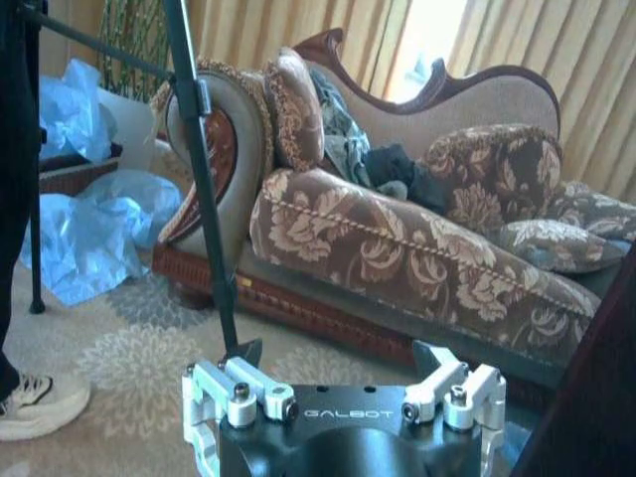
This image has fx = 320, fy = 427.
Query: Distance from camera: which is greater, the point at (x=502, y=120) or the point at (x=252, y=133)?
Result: The point at (x=502, y=120)
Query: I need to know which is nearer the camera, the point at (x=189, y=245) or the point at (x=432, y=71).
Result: The point at (x=189, y=245)
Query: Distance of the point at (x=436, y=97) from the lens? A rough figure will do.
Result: 1.9 m
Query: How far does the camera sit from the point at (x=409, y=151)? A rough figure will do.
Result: 1.9 m
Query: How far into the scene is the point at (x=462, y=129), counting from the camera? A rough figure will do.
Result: 1.7 m
